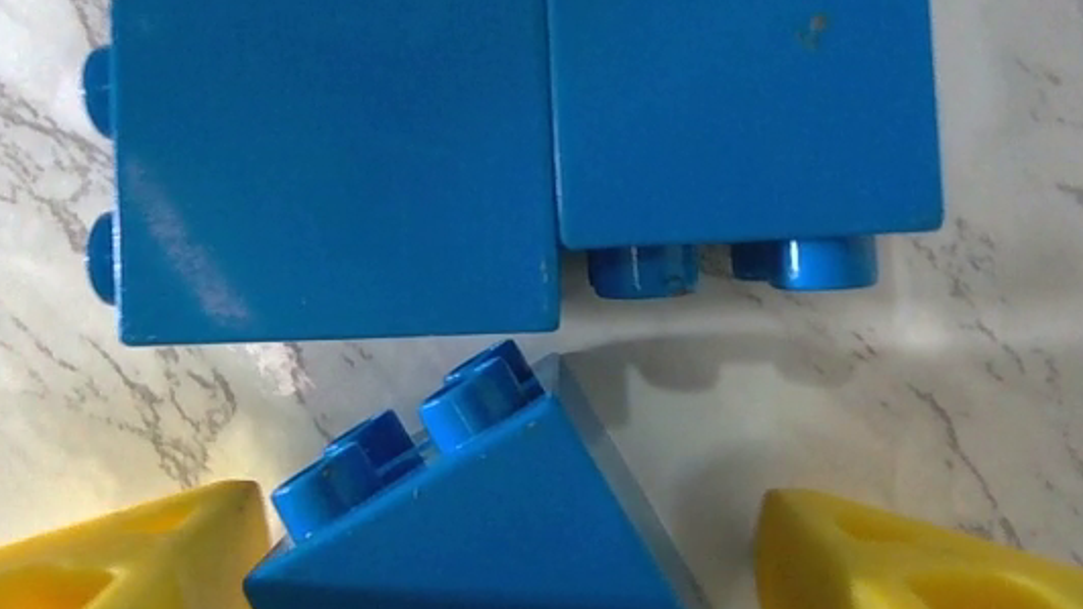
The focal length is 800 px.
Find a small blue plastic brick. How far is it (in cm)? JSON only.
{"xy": [334, 170], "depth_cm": 6.8}
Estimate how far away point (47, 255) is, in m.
0.10
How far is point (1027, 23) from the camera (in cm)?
9.5
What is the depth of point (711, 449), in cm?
9.6
